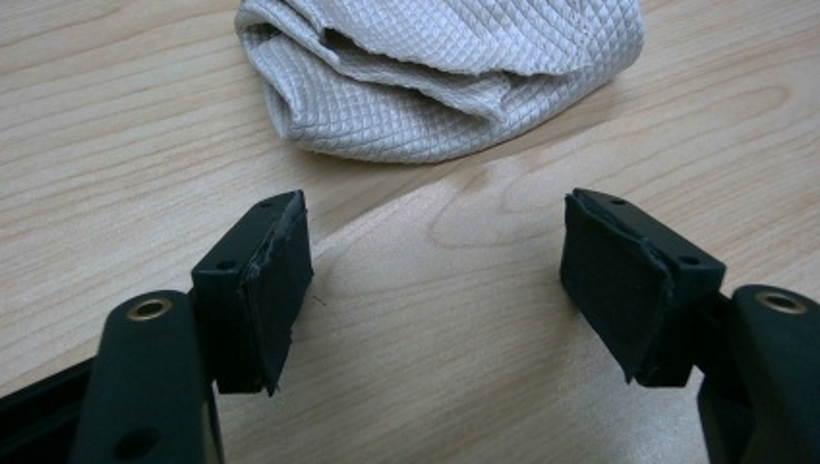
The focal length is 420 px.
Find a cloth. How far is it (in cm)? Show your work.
Position in the image: (436, 78)
Edges: (265, 81), (608, 81)
Size in the image = 608 - 265 = 343 px
Real size ≈ 9.8 cm
Depth = focal length · real size / size in the image = 420 · 9.8 / 343 = 12.0 cm
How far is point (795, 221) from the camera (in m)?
0.112
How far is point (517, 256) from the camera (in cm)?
10.7
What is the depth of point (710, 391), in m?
0.061
